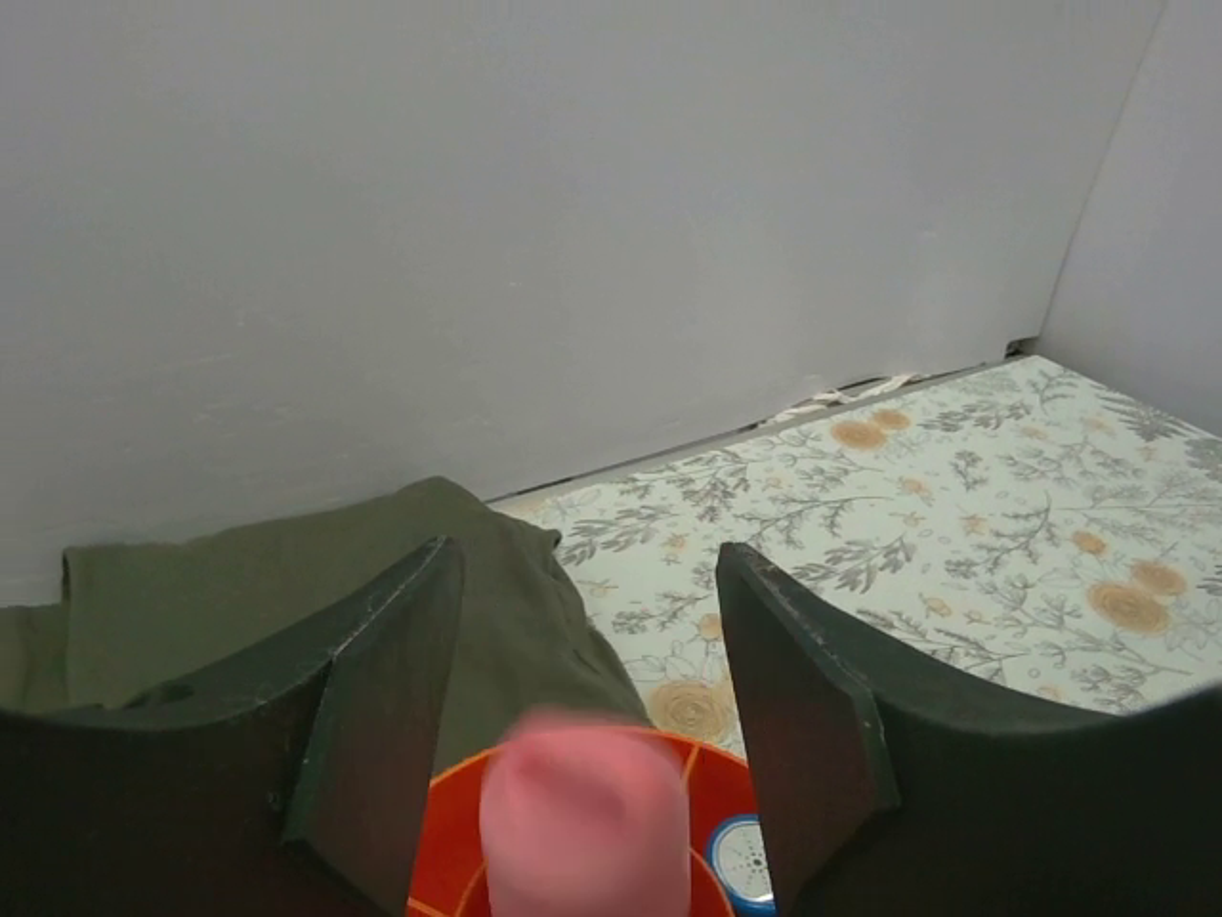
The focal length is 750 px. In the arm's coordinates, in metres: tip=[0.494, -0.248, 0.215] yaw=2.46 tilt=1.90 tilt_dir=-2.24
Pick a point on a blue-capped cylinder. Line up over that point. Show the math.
Blue-capped cylinder: pixel (741, 864)
Going straight down, the gripper lands: below the picture
Error right in the picture ~ 0.045 m
Error up in the picture ~ 0.000 m
Picture right, in the arm's axes = (cos(yaw), sin(yaw)) = (cos(2.46), sin(2.46)) = (-0.777, 0.630)
Picture up, in the arm's axes = (-sin(yaw), cos(yaw)) = (-0.630, -0.777)
Move = error right * picture right + error up * picture up = 0.045 * (-0.777, 0.630) + 0.000 * (-0.630, -0.777) = (-0.035, 0.028) m
Target = tip + move = (0.494, -0.248) + (-0.035, 0.028) = (0.459, -0.220) m
Distance to move = sqrt((-0.035)**2 + 0.028**2) = 0.045 m
Already lined up (within 0.02 m)? 0.045 >= 0.02, so no
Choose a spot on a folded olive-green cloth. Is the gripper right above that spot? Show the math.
Folded olive-green cloth: pixel (249, 593)
Going straight down, the gripper lands: below the picture
Error right in the picture ~ -0.163 m
Error up in the picture ~ 0.156 m
Picture right, in the arm's axes = (cos(yaw), sin(yaw)) = (cos(2.46), sin(2.46)) = (-0.777, 0.630)
Picture up, in the arm's axes = (-sin(yaw), cos(yaw)) = (-0.630, -0.777)
Move = error right * picture right + error up * picture up = -0.163 * (-0.777, 0.630) + 0.156 * (-0.630, -0.777) = (0.028, -0.224) m
Target = tip + move = (0.494, -0.248) + (0.028, -0.224) = (0.522, -0.472) m
Distance to move = sqrt(0.028**2 + (-0.224)**2) = 0.226 m
Lined up (within 0.02 m)? 0.226 >= 0.02, so no
